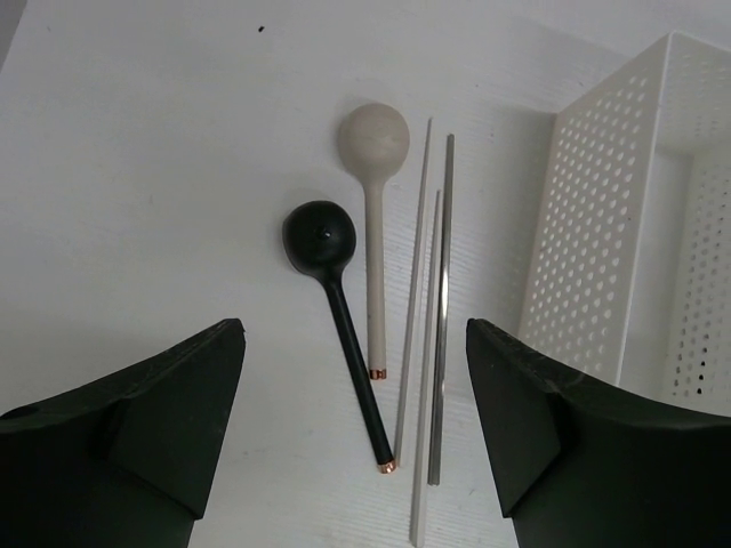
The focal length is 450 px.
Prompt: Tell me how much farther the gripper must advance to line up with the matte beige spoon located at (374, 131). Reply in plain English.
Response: Around 163 mm to go.

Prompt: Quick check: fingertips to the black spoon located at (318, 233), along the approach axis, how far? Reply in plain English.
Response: Approx. 107 mm.

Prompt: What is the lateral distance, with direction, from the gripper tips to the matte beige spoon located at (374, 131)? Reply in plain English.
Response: Roughly 10 mm to the right.

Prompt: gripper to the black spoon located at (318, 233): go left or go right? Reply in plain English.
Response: left

